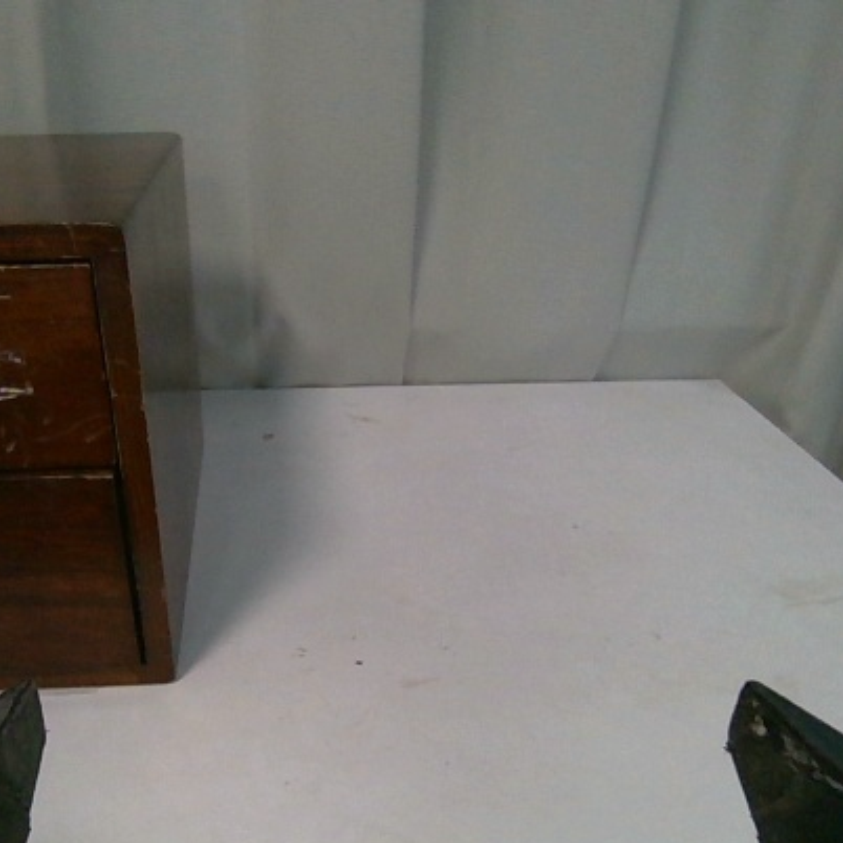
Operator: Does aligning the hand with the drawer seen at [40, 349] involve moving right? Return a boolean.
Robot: false
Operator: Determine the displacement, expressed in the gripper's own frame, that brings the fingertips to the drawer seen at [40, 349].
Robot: 4.1 inches left; 1.2 inches down; 8.5 inches forward
